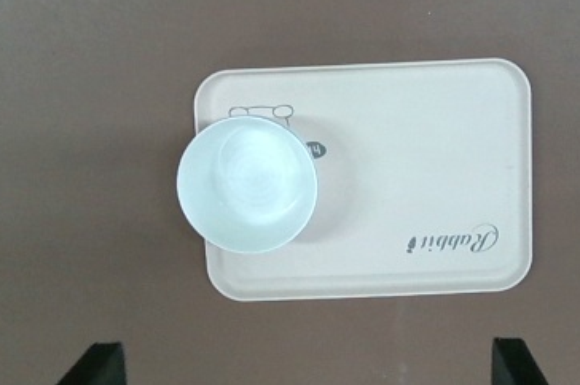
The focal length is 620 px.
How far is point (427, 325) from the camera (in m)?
0.60
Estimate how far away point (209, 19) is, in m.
0.56
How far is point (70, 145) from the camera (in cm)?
57.9
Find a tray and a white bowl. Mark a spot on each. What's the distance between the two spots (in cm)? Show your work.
Tray: at (418, 143), depth ≈ 57.2 cm
White bowl: at (247, 174), depth ≈ 56.2 cm
Gap in the image plane ≈ 15.8 cm
Depth gap = 57.2 − 56.2 = 1.0 cm
Distance = √(gap in the image plane² + depth gap²) = √(15.8² + 1.0²) = 15.8 cm
